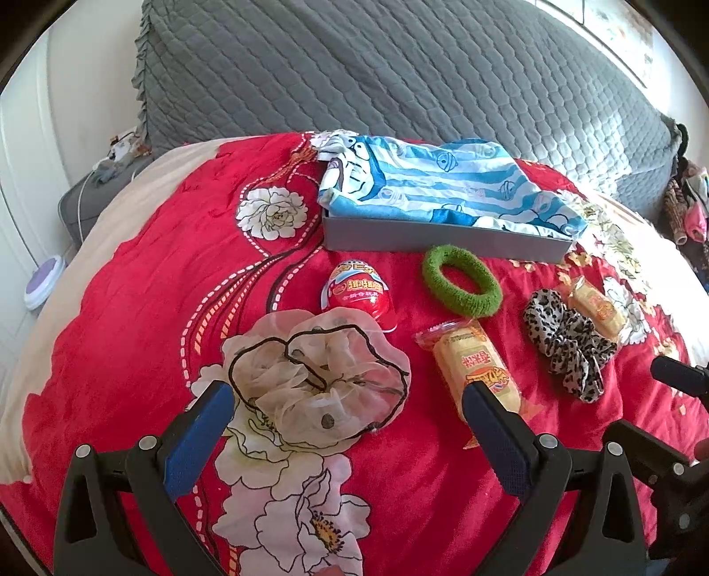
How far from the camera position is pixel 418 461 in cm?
14.4

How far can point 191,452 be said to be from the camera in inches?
2.65

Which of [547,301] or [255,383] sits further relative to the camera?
[547,301]

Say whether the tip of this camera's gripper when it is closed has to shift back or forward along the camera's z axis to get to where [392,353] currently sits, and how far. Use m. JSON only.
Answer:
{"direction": "forward", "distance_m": 0.032}

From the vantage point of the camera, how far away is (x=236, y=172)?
1.153ft

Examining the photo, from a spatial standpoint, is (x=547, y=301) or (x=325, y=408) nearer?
(x=325, y=408)

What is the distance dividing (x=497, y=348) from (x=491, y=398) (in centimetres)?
11.7

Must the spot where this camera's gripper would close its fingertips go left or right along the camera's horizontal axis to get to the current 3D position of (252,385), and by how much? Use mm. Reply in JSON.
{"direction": "left", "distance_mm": 60}

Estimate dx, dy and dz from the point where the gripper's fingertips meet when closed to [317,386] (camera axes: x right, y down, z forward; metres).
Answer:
(-0.021, 0.017, 0.035)

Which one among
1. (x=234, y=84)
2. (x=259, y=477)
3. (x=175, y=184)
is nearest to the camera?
(x=259, y=477)

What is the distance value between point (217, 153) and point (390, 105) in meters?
0.399

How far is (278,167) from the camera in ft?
1.229

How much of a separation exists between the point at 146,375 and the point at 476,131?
2.573ft

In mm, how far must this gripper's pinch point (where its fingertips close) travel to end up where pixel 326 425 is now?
39

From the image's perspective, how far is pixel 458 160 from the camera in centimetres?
37.5

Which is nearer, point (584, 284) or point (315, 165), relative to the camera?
point (584, 284)

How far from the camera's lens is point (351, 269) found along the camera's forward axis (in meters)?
0.204

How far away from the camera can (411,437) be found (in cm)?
15.5

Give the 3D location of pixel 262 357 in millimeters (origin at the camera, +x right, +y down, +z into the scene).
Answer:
(-54, 33, 160)

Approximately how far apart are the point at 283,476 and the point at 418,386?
10.7 cm

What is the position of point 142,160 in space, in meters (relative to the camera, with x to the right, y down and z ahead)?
(-0.609, -0.420, 0.547)

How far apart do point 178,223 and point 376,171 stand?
0.949ft

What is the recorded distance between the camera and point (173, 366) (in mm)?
162

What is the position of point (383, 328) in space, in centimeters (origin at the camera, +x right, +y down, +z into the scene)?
(2.4, 1.7, 19.2)

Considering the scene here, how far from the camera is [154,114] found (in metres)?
0.448

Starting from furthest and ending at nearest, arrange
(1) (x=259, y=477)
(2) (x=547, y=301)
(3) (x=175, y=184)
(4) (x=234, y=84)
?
(4) (x=234, y=84) → (3) (x=175, y=184) → (2) (x=547, y=301) → (1) (x=259, y=477)

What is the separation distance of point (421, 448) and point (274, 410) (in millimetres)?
93
